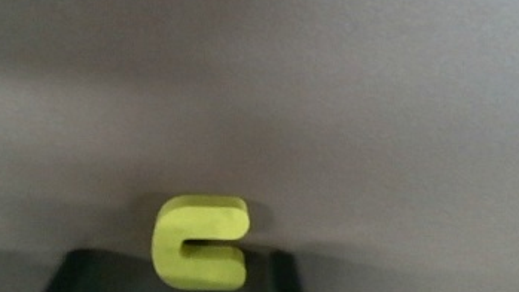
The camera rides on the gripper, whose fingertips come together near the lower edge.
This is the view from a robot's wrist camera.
the yellow letter at x=205, y=267 less than 0.05 metres from the end effector fingertips
A: Yes B: No
A
